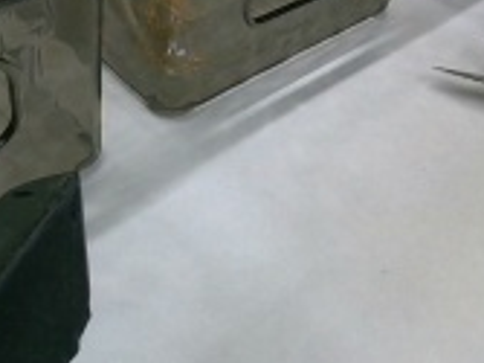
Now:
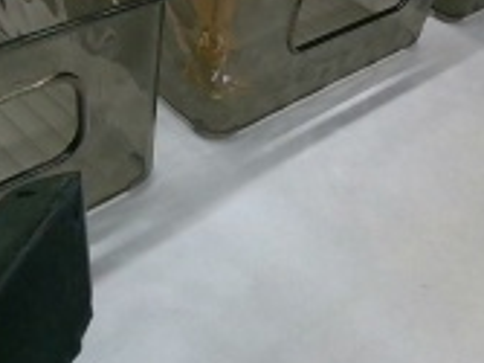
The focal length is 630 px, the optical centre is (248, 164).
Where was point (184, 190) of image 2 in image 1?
[135, 172]
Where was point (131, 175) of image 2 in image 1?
[79, 157]
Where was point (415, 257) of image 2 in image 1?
[375, 240]
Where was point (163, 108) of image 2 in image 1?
[114, 85]
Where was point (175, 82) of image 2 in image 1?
[126, 56]
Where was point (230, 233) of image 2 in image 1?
[183, 219]
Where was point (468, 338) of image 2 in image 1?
[425, 326]
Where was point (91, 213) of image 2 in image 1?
hidden
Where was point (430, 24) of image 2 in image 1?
out of view
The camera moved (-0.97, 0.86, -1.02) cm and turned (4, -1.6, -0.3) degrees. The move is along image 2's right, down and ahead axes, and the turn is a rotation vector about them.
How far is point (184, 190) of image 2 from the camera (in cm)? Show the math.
Match in image 1: (135, 172)
Lens distortion: small
Without the rotation = (135, 172) rotated by (-4, 1.6, 0.3) degrees = (153, 215)
Shift in x = 153 - 184 = -31 px
Pixels from centre = 153 - 248 = -95 px
Depth = (focal length × move right - pixels from centre × move ahead) / shift = (630 × (-0.97) - (-95) × (-1.02)) / (-31) = (-611.1 - 96.9) / (-31) = -708 / (-31) = 22.8 cm
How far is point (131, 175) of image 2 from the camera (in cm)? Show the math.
Match in image 1: (79, 157)
Lens distortion: small
Without the rotation = (79, 157) rotated by (-4, 1.6, 0.3) degrees = (97, 200)
Shift in x = 97 - 131 = -34 px
Pixels from centre = 97 - 248 = -151 px
Depth = (focal length × move right - pixels from centre × move ahead) / shift = (630 × (-0.97) - (-151) × (-1.02)) / (-34) = (-611.1 - 154.02) / (-34) = -765.12 / (-34) = 22.5 cm
